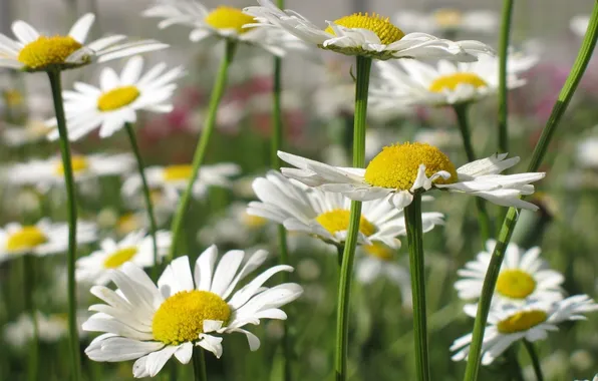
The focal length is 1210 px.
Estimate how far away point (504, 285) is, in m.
0.296
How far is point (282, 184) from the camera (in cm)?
26.9
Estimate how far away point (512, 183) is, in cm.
21.1
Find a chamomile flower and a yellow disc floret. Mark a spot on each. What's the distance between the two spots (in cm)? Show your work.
Chamomile flower: pixel (416, 176), depth ~ 21.6 cm
Yellow disc floret: pixel (407, 165), depth ~ 22.0 cm
Gap across the image ~ 0.2 cm
Depth gap = 22.0 - 21.6 = 0.4 cm
Total distance = sqrt(gap across the image**2 + depth gap**2) = sqrt(0.2**2 + 0.4**2) = 0.4 cm
